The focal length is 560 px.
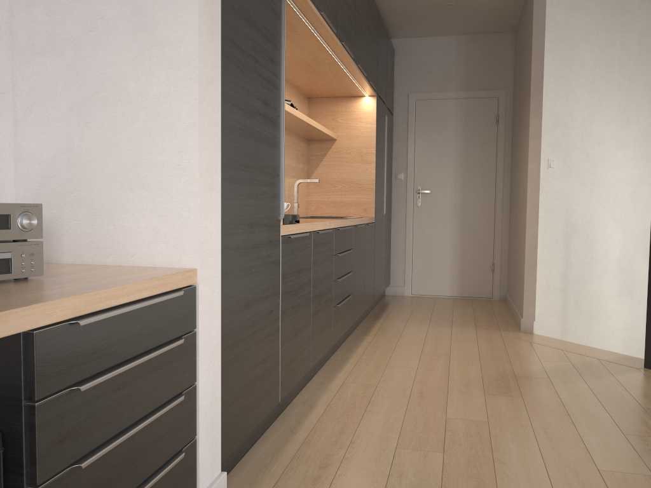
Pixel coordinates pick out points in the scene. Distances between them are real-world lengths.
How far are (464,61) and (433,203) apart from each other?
1.47m

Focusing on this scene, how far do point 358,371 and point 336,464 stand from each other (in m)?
1.17

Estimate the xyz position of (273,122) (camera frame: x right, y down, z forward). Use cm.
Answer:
(-20, -47, 217)

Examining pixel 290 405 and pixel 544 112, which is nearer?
pixel 290 405

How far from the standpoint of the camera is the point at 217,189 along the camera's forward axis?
1.67 m

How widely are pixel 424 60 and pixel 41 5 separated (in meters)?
4.75

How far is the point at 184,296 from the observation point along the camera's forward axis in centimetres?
150

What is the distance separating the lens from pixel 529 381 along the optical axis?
304cm

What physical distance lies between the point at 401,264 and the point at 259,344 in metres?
4.08

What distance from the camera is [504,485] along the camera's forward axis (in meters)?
1.89

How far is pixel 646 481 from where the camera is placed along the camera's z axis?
193 centimetres

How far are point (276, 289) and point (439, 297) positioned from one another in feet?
13.0

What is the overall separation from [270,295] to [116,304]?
3.33 feet

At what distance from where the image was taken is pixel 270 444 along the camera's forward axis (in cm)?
220

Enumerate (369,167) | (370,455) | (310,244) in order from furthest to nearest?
(369,167) → (310,244) → (370,455)

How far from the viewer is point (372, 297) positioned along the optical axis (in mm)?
4833

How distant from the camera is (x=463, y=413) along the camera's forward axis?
2.56 meters

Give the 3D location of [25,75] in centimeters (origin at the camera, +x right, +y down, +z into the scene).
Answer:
(-89, -50, 166)

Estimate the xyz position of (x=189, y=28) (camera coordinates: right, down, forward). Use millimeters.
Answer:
(-371, -588, 1536)

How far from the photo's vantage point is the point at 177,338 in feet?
4.86

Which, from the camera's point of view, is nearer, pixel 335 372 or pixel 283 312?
pixel 283 312

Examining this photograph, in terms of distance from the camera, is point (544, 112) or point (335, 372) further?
point (544, 112)

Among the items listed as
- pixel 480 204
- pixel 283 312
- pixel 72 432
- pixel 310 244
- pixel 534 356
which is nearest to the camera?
pixel 72 432
